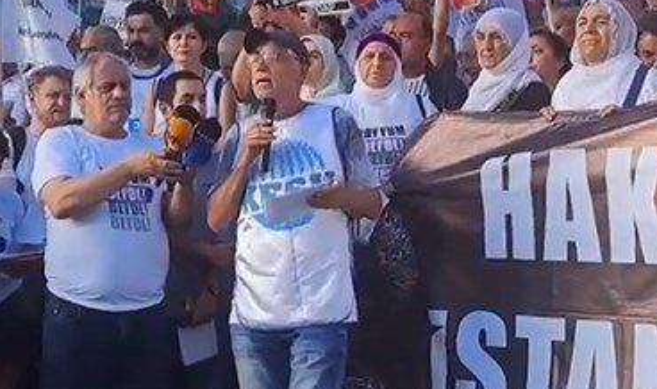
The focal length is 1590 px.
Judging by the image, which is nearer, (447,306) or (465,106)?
(447,306)

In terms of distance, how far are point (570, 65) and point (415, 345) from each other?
2071 millimetres

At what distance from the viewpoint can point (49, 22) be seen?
28.8 feet

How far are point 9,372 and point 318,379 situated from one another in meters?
1.87

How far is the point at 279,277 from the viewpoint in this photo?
5.46 metres

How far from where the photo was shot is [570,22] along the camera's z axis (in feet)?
27.2

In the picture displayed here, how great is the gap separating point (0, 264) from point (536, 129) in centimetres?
231

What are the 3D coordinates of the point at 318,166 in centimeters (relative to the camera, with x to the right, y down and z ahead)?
(-3, -10, 551)

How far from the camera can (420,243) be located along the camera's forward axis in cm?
617

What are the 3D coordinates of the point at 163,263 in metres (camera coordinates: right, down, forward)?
(-0.62, 0.26, 5.94)

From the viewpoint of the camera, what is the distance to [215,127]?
19.0 ft

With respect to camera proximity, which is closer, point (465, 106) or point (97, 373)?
point (97, 373)

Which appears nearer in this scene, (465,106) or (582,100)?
(582,100)

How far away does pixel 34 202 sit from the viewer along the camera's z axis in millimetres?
6811

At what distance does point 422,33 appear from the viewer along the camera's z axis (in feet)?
25.7

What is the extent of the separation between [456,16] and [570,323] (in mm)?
5095

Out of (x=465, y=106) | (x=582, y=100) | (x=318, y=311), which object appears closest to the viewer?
(x=318, y=311)

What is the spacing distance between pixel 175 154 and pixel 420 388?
4.68 ft

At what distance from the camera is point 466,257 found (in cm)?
597

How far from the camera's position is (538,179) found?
574cm

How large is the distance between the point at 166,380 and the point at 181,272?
1.50 feet

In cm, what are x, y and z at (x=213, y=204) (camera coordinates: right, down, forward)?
(-41, 3, 564)

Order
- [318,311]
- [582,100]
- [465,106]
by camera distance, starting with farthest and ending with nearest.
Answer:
[465,106], [582,100], [318,311]
